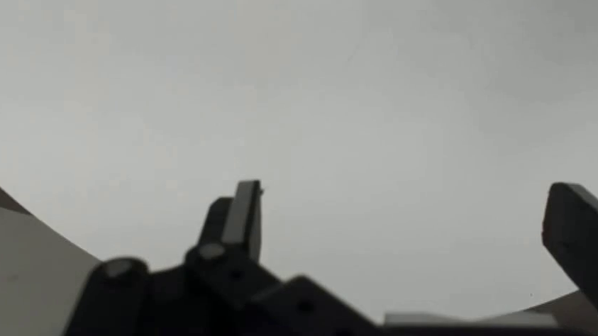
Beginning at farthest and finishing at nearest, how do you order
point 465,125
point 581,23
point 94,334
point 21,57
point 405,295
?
point 405,295 → point 21,57 → point 465,125 → point 581,23 → point 94,334

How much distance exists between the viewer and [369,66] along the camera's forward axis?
47.9 centimetres

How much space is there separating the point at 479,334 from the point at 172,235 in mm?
628

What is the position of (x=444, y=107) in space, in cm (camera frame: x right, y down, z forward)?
(13.7, -5.7, 48.7)

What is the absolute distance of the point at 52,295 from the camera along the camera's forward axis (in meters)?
1.656

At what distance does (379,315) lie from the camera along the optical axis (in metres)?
0.679

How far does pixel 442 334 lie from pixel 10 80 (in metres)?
0.620

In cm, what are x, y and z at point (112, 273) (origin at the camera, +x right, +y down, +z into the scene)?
(-3.8, 2.1, 10.6)

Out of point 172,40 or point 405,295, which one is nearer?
point 172,40

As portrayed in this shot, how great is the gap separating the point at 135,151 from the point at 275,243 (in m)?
0.203

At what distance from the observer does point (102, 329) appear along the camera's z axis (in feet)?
0.307

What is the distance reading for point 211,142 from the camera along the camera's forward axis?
57.9cm

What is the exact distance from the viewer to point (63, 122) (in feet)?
2.000

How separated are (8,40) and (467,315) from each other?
607 millimetres

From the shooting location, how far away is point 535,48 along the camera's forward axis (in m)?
0.435

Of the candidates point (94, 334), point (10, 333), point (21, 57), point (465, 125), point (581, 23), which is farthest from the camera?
point (10, 333)

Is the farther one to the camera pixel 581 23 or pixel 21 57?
pixel 21 57

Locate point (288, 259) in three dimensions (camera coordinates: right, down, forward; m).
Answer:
(-0.013, 0.115, 0.665)

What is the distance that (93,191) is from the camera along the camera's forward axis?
67.1cm

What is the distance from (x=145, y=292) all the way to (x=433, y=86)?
0.417 metres

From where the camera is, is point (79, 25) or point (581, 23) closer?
point (581, 23)

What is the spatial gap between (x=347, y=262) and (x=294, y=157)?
0.533 ft

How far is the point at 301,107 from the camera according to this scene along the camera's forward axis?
20.57 inches
